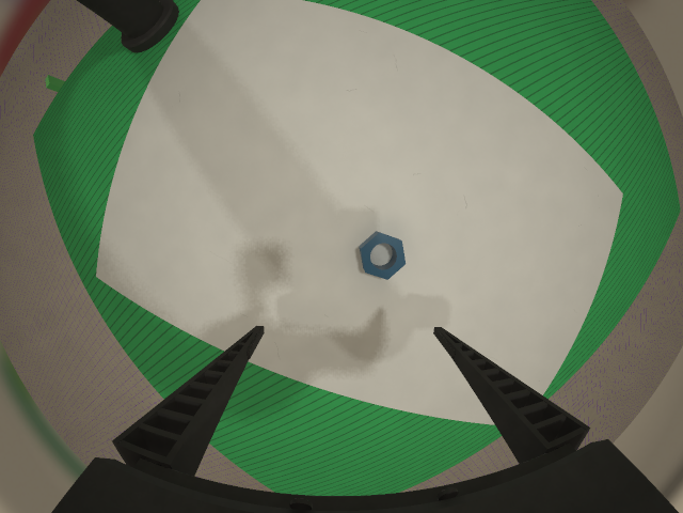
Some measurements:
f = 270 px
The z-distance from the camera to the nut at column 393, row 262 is 24.8 centimeters.
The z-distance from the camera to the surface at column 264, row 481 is 31.9 centimeters.
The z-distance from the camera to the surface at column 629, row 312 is 130.5 centimeters.
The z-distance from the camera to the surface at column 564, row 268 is 26.9 centimeters.
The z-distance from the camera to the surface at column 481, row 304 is 27.3 centimeters.
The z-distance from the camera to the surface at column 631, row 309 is 130.2 centimeters.
